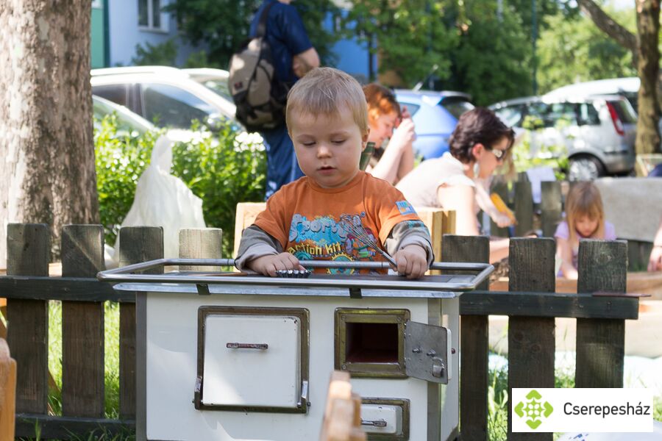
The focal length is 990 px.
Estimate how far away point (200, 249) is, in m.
3.693
